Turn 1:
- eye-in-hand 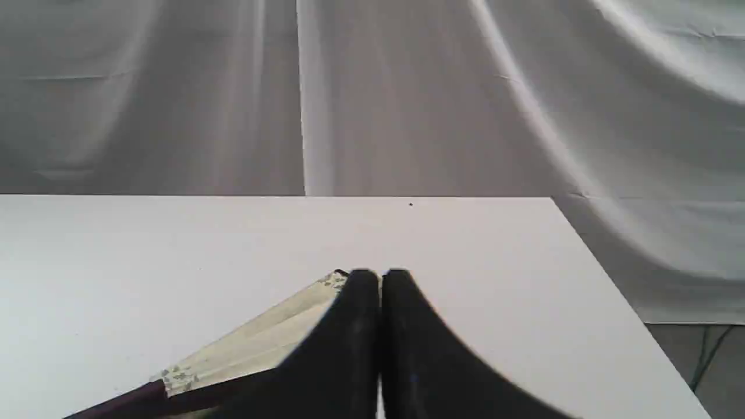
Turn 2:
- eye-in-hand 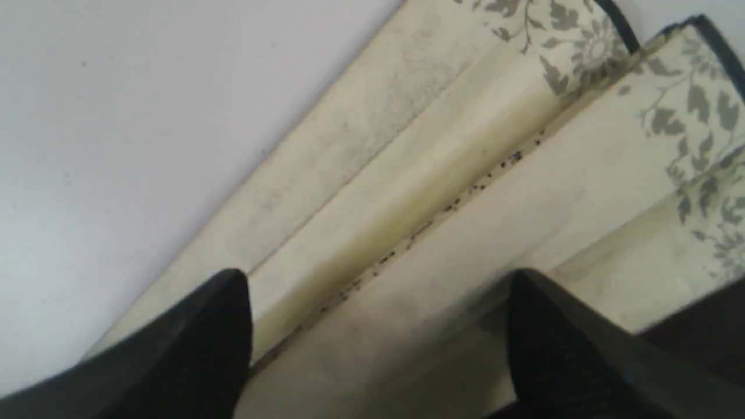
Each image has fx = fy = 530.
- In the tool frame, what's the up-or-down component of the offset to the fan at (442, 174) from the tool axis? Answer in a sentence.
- The TCP, moving up or down in the tool frame to center on the fan at (442, 174), needs to go 0.025 m up.
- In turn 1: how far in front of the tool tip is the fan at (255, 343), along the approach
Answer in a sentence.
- Along where the gripper points, the separation between its tips and the fan at (255, 343) is 0.254 m.
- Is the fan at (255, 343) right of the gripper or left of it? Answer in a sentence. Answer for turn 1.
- Compared with the jaws, the fan at (255, 343) is off to the left.
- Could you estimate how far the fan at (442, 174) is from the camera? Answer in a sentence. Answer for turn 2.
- The estimated depth of the fan at (442, 174) from the camera is 0.134 m.
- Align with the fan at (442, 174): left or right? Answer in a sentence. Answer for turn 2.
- Relative to the gripper, the fan at (442, 174) is on the right.
